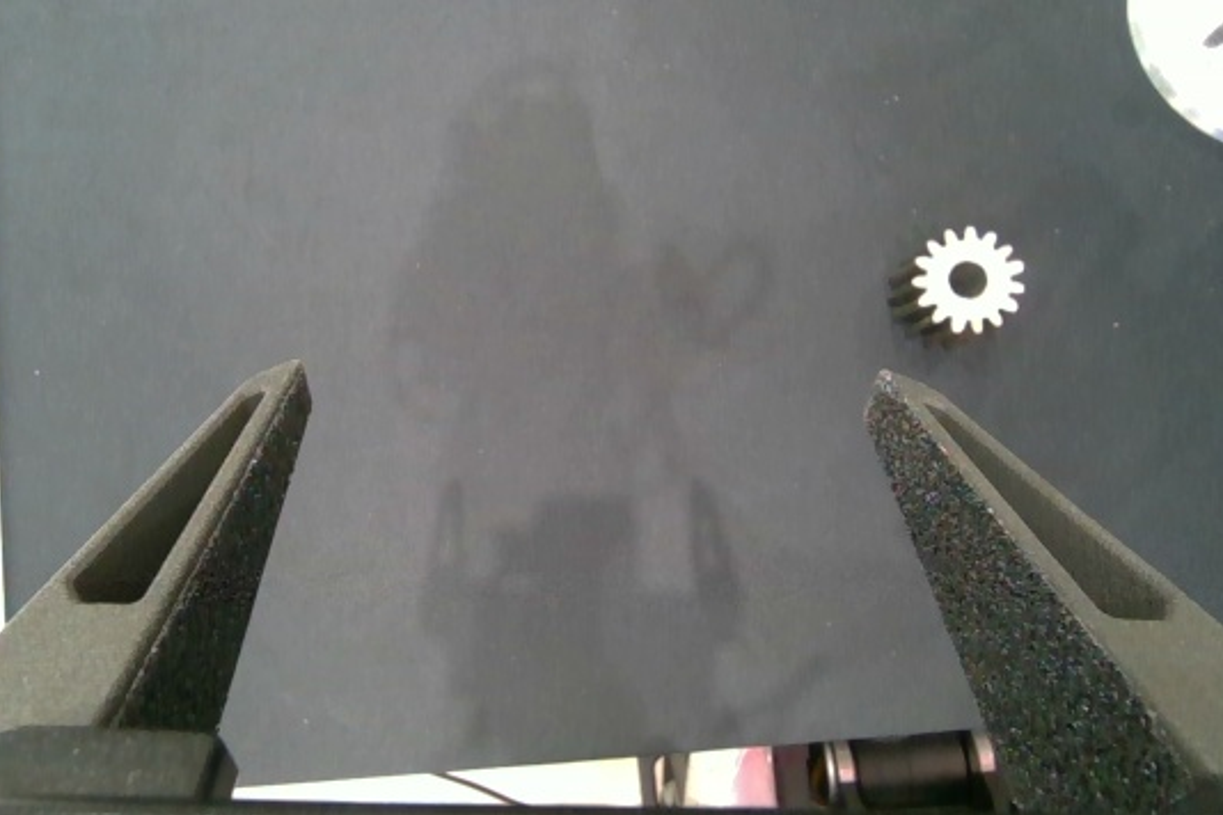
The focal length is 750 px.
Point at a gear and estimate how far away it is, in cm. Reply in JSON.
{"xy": [956, 289], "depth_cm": 30.3}
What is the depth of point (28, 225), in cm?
34.0
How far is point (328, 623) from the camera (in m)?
0.320
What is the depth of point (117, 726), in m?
0.065
